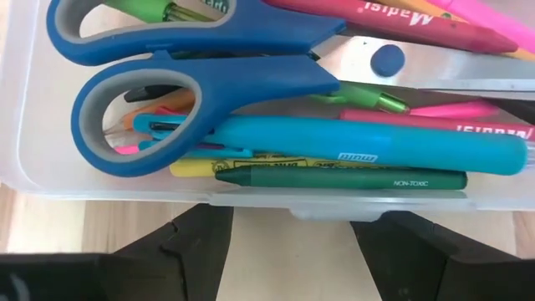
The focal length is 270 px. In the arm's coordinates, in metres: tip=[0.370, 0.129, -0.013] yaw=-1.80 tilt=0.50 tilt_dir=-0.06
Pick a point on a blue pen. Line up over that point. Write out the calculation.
Blue pen: pixel (379, 143)
Spot straight below the gripper: (294, 199)
Gap right in the picture ≈ 0.024 m
Gap up in the picture ≈ 0.016 m
Picture right, in the arm's axes = (cos(yaw), sin(yaw)) = (cos(-1.80), sin(-1.80)) = (-0.227, -0.974)
Picture up, in the arm's axes = (-sin(yaw), cos(yaw)) = (0.974, -0.227)
Move = gap right * picture right + gap up * picture up = 0.024 * (-0.227, -0.974) + 0.016 * (0.974, -0.227) = (0.010, -0.027) m
Goal = tip + move = (0.370, 0.129) + (0.010, -0.027) = (0.380, 0.102) m
Length of the move = sqrt(0.010^2 + (-0.027)^2) = 0.029 m
Lined up already (within 0.02 m)? 0.029 >= 0.02, so no
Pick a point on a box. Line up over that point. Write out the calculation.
Box: pixel (45, 170)
Spot straight below the gripper: (294, 199)
Gap right in the picture ≈ -0.109 m
Gap up in the picture ≈ 0.010 m
Picture right, in the arm's axes = (cos(yaw), sin(yaw)) = (cos(-1.80), sin(-1.80)) = (-0.227, -0.974)
Picture up, in the arm's axes = (-sin(yaw), cos(yaw)) = (0.974, -0.227)
Move = gap right * picture right + gap up * picture up = -0.109 * (-0.227, -0.974) + 0.010 * (0.974, -0.227) = (0.034, 0.104) m
Goal = tip + move = (0.370, 0.129) + (0.034, 0.104) = (0.404, 0.233) m
Length of the move = sqrt(0.034^2 + 0.104^2) = 0.109 m
Lined up already (within 0.02 m)? 0.109 >= 0.02, so no
